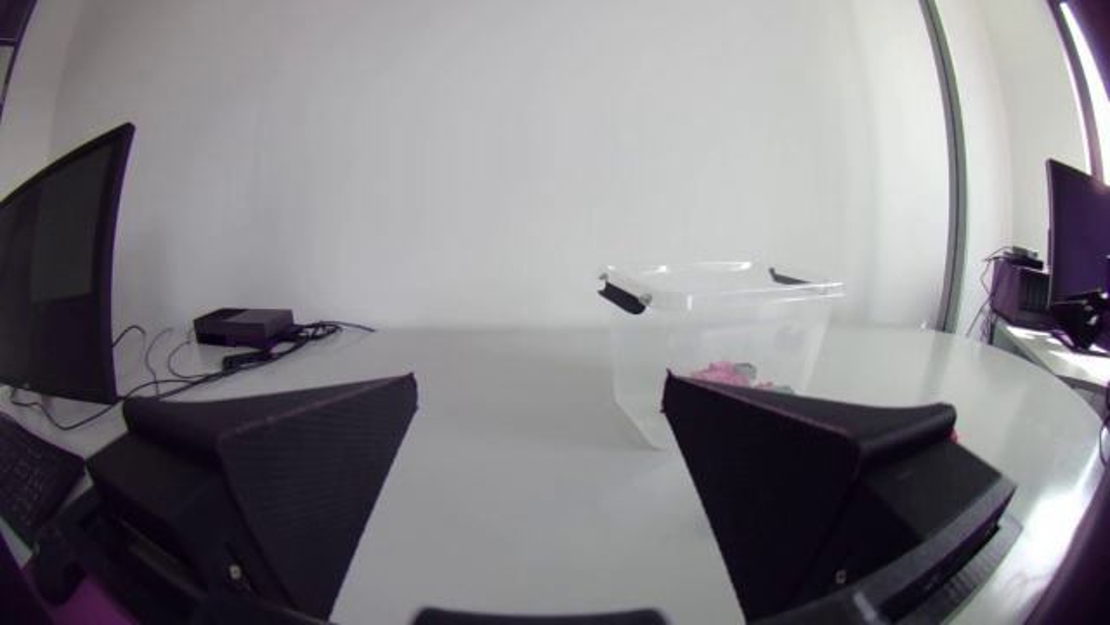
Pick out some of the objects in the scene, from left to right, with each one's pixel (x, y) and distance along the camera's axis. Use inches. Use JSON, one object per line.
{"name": "black cable", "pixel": [319, 330], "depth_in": 29.8}
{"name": "pink object", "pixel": [724, 372], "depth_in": 14.6}
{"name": "clear plastic storage box", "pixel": [746, 323], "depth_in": 13.9}

